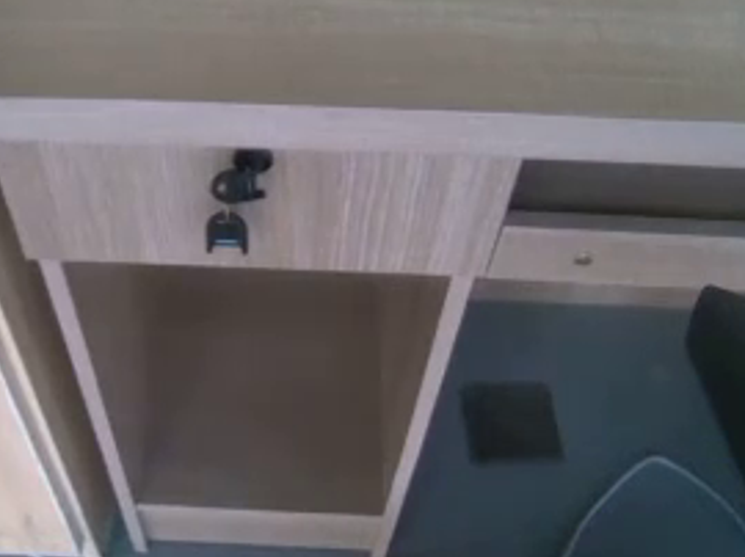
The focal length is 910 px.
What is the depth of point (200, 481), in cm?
91.3
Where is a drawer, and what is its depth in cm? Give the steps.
Location: (398, 213)
Endpoints: (10, 202), (504, 217)
Size in the image = √((504 - 10)² + (217 - 202)²) = 494 px
Real size ≈ 26.9 cm
Distance = focal length · real size / size in the image = 910 · 26.9 / 494 = 49.6 cm
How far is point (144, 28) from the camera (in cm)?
44.9
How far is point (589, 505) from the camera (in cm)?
101.3
